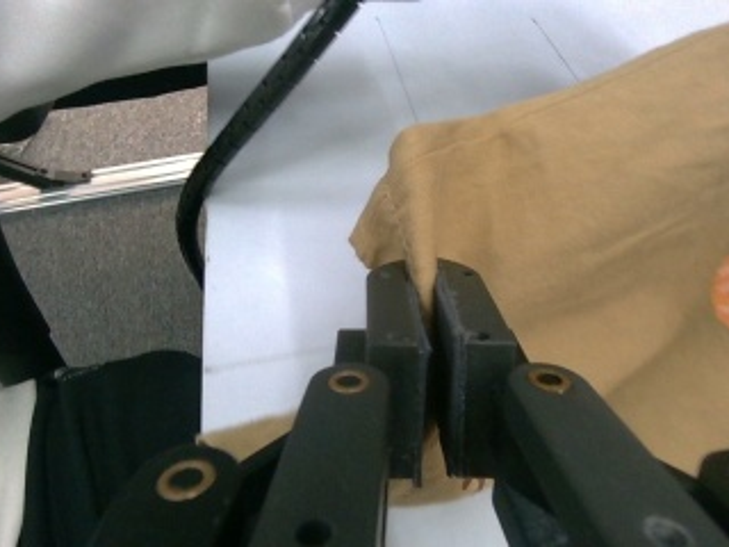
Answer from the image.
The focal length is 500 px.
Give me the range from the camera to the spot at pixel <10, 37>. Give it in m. 0.196 meters
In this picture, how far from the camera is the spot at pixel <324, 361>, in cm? 18.0 centimeters
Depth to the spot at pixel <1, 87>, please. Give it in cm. 20.7 centimeters
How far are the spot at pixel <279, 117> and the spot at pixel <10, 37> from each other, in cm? 11.4 centimeters
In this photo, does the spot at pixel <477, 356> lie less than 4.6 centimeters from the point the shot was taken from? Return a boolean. False
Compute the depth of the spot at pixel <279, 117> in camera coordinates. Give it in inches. 10.1 inches
